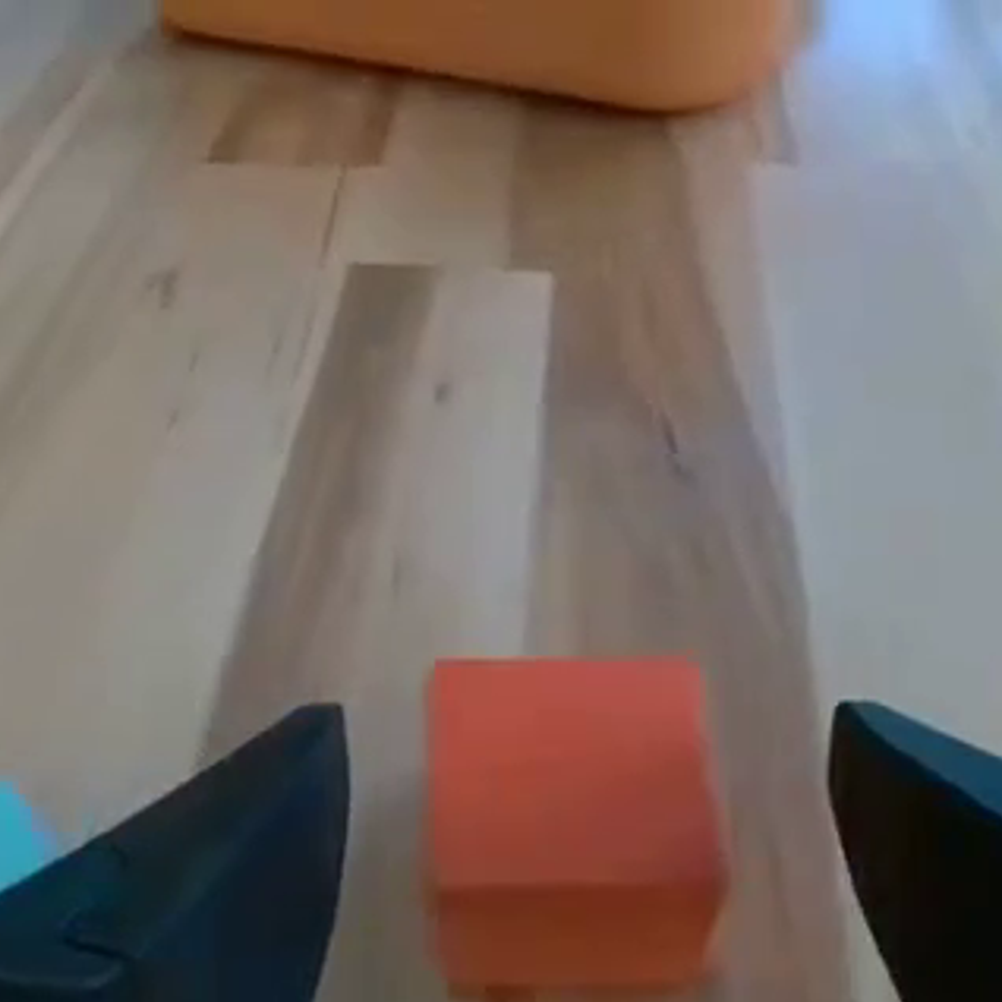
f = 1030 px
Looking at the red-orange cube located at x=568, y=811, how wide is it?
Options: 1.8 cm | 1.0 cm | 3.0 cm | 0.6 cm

3.0 cm

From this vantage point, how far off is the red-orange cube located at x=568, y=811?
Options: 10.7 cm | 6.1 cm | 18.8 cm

10.7 cm

